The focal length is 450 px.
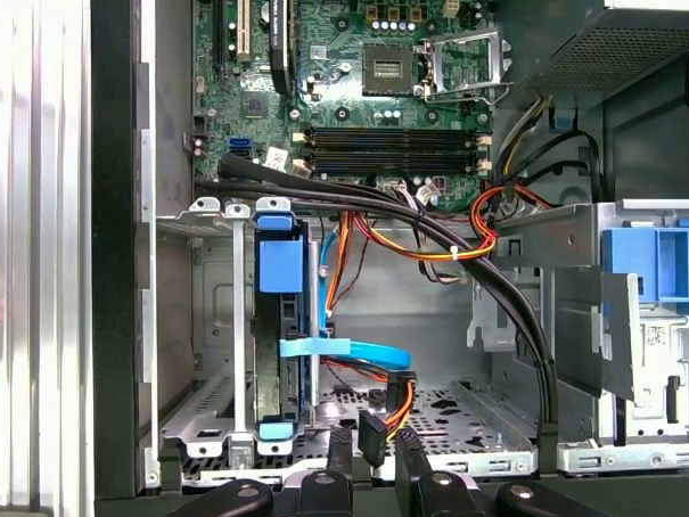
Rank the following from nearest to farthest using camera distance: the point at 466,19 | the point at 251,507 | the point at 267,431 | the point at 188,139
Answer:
the point at 251,507 → the point at 267,431 → the point at 188,139 → the point at 466,19

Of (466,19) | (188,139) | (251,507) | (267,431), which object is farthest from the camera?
(466,19)

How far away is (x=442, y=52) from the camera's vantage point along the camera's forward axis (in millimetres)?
379

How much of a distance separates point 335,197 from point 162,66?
5.61 inches

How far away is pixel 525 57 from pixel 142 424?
34.7 centimetres

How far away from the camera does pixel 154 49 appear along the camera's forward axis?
0.218 metres

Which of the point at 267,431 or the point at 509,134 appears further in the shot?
the point at 509,134

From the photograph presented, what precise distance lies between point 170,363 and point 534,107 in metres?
0.344

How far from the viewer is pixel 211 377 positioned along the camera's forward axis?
351 mm

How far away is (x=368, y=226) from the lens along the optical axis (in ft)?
1.029

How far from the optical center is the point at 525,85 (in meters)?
0.348

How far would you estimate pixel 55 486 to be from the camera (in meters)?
0.372

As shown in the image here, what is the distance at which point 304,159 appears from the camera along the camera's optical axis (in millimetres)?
357

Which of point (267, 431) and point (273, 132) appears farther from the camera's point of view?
point (273, 132)

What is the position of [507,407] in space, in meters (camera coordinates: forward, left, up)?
(0.332, -0.122, -0.111)

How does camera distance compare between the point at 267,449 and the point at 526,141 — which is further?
the point at 526,141

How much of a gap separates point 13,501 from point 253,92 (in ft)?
1.287

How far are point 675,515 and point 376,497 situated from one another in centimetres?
15.5

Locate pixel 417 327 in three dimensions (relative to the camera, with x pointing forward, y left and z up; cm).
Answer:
(39.1, -6.3, -6.0)

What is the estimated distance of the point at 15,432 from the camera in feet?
1.218

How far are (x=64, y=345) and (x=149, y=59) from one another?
270mm

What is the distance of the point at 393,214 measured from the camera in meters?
0.314

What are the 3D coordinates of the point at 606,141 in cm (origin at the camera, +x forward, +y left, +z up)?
(39.2, -23.0, 10.2)
